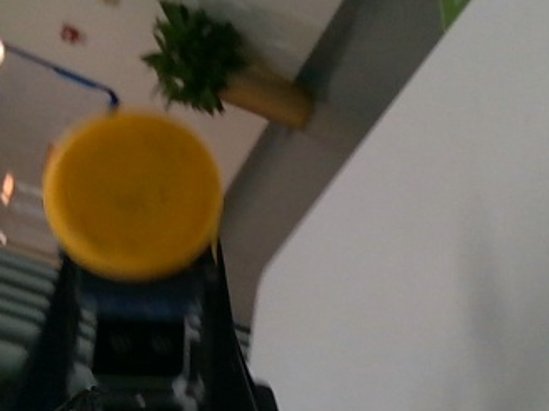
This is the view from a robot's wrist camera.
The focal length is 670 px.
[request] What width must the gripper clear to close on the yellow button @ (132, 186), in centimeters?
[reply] 3.5 centimeters
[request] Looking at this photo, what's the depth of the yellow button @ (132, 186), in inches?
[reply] 5.2 inches
